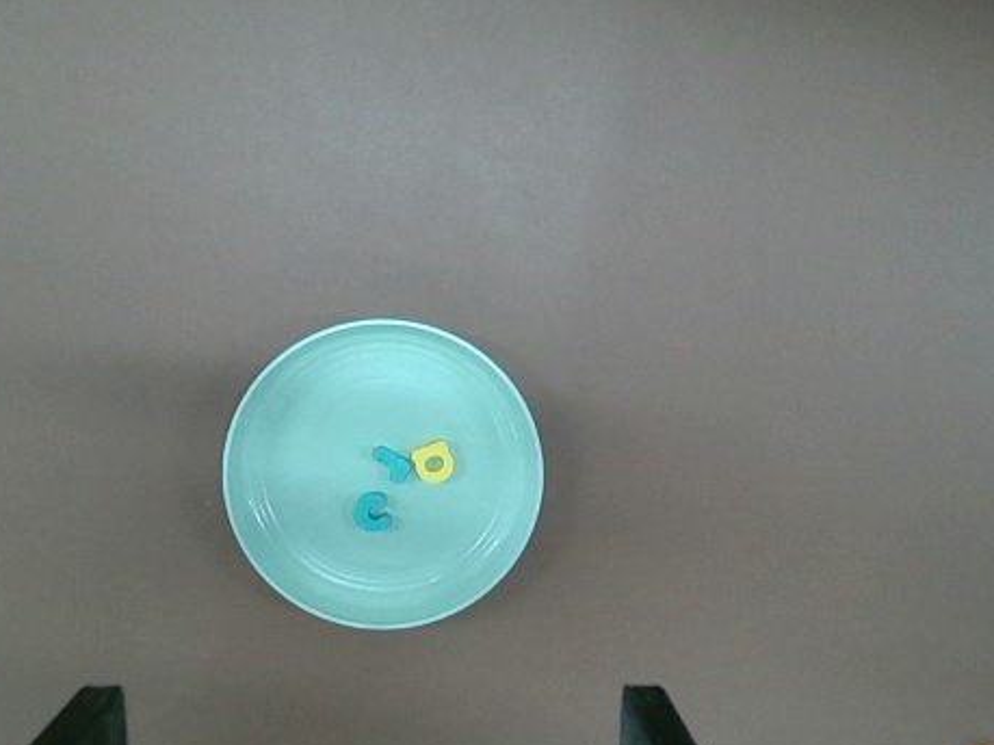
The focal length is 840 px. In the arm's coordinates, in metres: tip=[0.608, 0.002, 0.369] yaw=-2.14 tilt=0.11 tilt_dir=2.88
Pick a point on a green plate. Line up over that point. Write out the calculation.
Green plate: pixel (367, 386)
Going straight down, the gripper lands at: (393, 375)
Offset right in the picture ≈ -0.017 m
Offset up in the picture ≈ -0.007 m
Picture right, in the arm's axes = (cos(yaw), sin(yaw)) = (cos(-2.14), sin(-2.14)) = (-0.539, -0.842)
Picture up, in the arm's axes = (-sin(yaw), cos(yaw)) = (0.842, -0.539)
Move = offset right × picture right + offset up × picture up = -0.017 × (-0.539, -0.842) + (-0.007) × (0.842, -0.539) = (0.003, 0.018) m
New position = tip + move = (0.608, 0.002) + (0.003, 0.018) = (0.611, 0.020) m
Distance to move = √(0.003² + 0.018²) = 0.018 m
Lined up before the move (within 0.02 m)? 0.018 < 0.02, so yes
